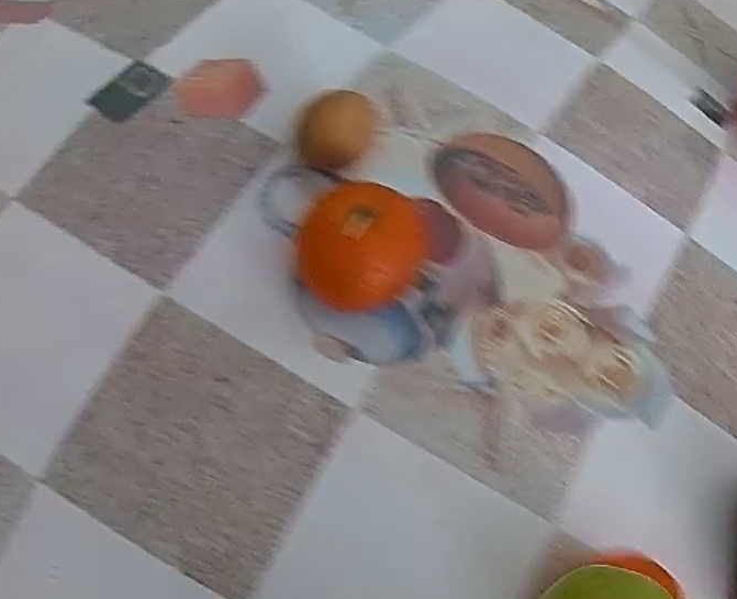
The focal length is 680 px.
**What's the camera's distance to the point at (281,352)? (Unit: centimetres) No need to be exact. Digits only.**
19

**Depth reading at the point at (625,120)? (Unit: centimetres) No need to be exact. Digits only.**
26

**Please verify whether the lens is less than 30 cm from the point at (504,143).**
yes

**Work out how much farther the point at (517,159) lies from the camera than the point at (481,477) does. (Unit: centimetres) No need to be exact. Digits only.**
5

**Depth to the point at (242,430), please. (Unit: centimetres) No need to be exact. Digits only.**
18

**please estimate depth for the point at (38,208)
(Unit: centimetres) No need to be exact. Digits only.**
20

